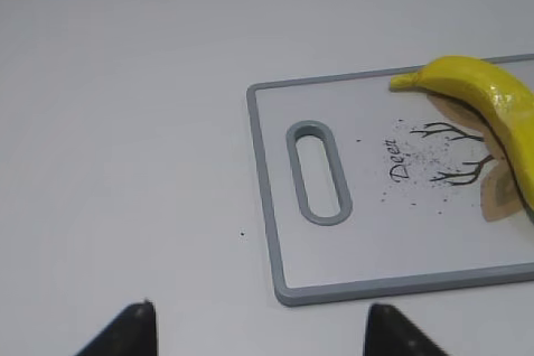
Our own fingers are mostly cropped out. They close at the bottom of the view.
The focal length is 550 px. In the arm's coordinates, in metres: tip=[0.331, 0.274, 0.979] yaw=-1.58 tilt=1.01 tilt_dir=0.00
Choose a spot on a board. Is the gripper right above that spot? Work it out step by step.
Board: at (430, 216)
Where the gripper would land: below the picture
Gap right in the picture ≈ 0.128 m
Gap up in the picture ≈ 0.192 m
Picture right, in the arm's axes = (cos(yaw), sin(yaw)) = (cos(-1.58), sin(-1.58)) = (-0.009, -1.000)
Picture up, in the arm's axes = (-sin(yaw), cos(yaw)) = (1.000, -0.009)
Move = gap right × picture right + gap up × picture up = 0.128 × (-0.009, -1.000) + 0.192 × (1.000, -0.009) = (0.191, -0.130) m
Target = tip + move = (0.331, 0.274) + (0.191, -0.130) = (0.522, 0.144) m
Length of the move = √(0.191² + (-0.130)²) = 0.231 m
Lined up (within 0.02 m)? 0.231 ≥ 0.02, so no
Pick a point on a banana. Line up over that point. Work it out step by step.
Banana: at (522, 125)
Where the gripper would land: below the picture
Gap right in the picture ≈ 0.202 m
Gap up in the picture ≈ 0.257 m
Picture right, in the arm's axes = (cos(yaw), sin(yaw)) = (cos(-1.58), sin(-1.58)) = (-0.009, -1.000)
Picture up, in the arm's axes = (-sin(yaw), cos(yaw)) = (1.000, -0.009)
Move = gap right × picture right + gap up × picture up = 0.202 × (-0.009, -1.000) + 0.257 × (1.000, -0.009) = (0.255, -0.204) m
Target = tip + move = (0.331, 0.274) + (0.255, -0.204) = (0.586, 0.070) m
Length of the move = √(0.255² + (-0.204)²) = 0.327 m
Lined up before the move (within 0.02 m)? 0.327 ≥ 0.02, so no
